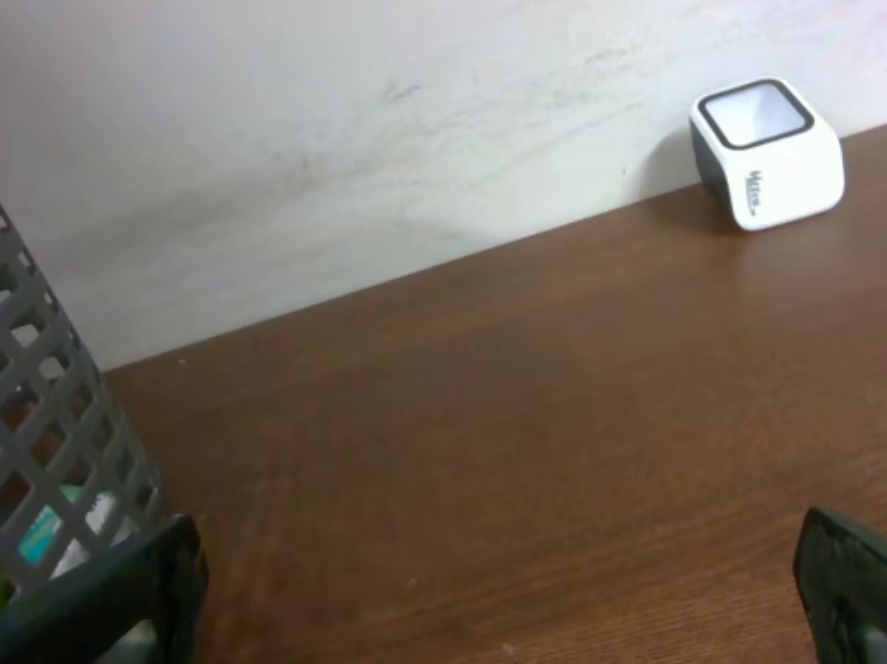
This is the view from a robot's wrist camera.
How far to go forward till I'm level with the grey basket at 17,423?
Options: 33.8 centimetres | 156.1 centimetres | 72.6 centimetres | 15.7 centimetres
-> 15.7 centimetres
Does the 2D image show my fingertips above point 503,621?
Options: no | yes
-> yes
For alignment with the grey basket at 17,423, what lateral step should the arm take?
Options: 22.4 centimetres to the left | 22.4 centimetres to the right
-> 22.4 centimetres to the left
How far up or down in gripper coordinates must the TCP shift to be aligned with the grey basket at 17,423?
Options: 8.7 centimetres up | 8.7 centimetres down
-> 8.7 centimetres down
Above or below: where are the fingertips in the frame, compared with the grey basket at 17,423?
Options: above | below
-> below
